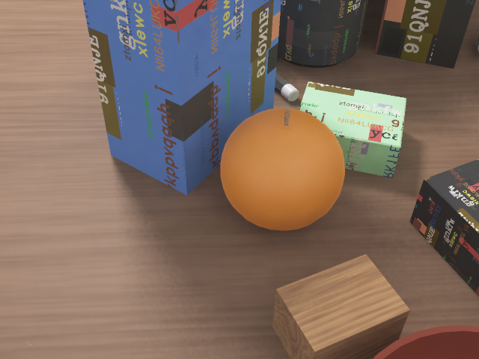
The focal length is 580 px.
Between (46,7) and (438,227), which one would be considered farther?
(46,7)

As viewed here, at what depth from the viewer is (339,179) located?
31.1 cm

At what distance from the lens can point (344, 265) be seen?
281 mm

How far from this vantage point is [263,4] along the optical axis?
1.110 ft

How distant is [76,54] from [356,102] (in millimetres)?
231

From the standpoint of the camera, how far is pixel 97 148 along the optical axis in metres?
0.387

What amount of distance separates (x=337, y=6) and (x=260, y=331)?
0.807 ft

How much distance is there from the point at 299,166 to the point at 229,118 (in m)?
0.082

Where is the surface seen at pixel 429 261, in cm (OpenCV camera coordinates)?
(10.5, 4.6, 32.4)

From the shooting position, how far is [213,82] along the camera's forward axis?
12.89 inches

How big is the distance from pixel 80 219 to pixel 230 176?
97 mm

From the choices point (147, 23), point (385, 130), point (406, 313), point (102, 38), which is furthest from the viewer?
point (385, 130)

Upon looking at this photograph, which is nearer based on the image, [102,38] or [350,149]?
[102,38]

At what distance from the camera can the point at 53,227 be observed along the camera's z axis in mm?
337

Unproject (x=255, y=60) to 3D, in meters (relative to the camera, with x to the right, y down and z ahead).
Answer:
(0.010, -0.073, 0.359)

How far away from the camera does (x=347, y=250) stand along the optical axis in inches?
12.95

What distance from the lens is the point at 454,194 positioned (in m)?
0.311

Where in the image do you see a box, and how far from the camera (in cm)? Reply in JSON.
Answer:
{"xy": [360, 125], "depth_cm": 36.7}
